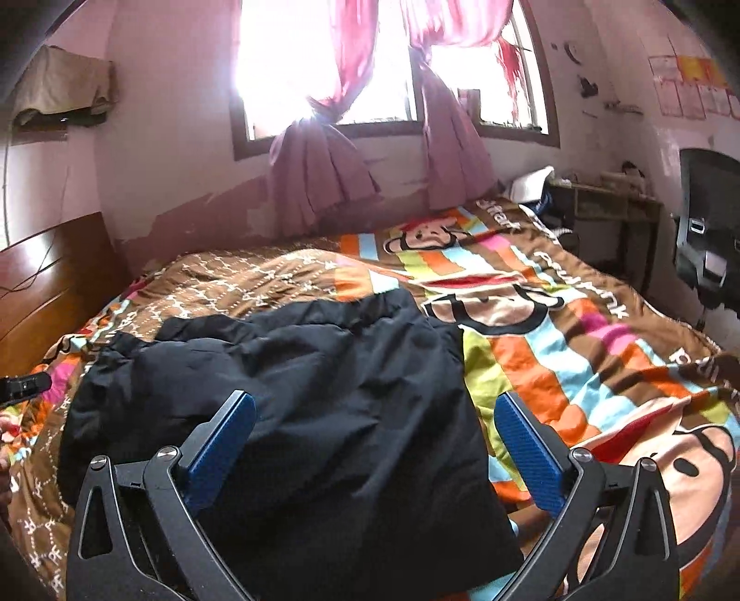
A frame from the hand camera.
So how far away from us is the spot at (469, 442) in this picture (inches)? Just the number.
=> 7.5
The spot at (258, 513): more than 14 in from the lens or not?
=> no
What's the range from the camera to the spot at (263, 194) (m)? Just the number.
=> 1.231
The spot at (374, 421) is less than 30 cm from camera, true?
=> yes
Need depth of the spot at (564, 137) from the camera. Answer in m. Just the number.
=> 1.250
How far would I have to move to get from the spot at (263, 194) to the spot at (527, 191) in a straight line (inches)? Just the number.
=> 51.7
